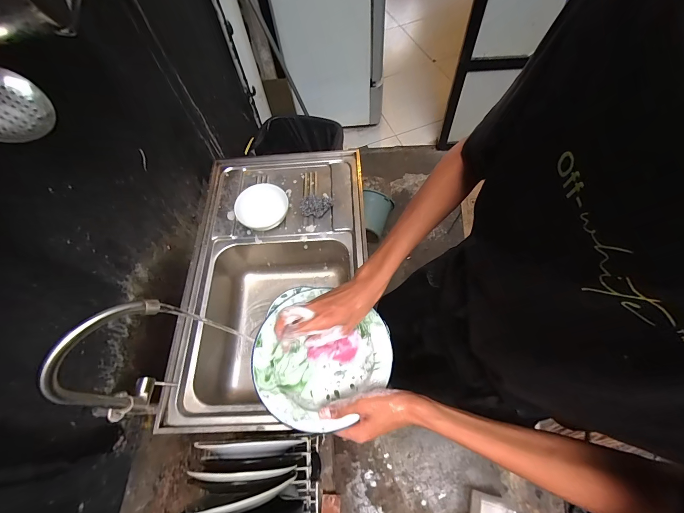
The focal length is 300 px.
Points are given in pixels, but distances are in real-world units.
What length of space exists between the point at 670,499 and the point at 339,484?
112.7 centimetres

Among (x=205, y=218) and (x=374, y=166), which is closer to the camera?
(x=205, y=218)

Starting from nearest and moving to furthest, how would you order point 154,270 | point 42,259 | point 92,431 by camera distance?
point 42,259
point 92,431
point 154,270

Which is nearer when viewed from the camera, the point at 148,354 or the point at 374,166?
the point at 148,354

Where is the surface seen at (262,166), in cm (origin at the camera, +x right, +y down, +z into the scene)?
(-25.1, -28.2, 95.7)

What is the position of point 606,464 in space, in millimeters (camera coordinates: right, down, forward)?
(270, 212, 311)

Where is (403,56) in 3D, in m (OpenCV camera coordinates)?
(0.451, -1.481, 2.250)

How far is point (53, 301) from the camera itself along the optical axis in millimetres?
496

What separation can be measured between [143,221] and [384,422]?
67.6cm

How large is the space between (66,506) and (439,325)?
0.69 m

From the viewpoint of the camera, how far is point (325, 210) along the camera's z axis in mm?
859

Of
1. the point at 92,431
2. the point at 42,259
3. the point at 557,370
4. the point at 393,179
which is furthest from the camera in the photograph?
the point at 393,179

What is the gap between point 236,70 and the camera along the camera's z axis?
1.19 meters

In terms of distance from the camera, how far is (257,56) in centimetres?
134.4

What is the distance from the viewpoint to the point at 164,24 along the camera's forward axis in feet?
2.80

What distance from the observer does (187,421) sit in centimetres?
64.3

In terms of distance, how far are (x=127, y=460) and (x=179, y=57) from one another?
109.8 cm

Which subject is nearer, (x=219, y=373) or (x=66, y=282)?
(x=66, y=282)

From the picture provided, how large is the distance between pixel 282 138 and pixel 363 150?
2.221 ft

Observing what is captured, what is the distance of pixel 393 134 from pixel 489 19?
0.73 m

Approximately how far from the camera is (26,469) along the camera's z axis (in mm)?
451

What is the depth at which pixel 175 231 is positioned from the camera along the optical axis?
0.82m

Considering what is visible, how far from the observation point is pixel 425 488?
1.14 m
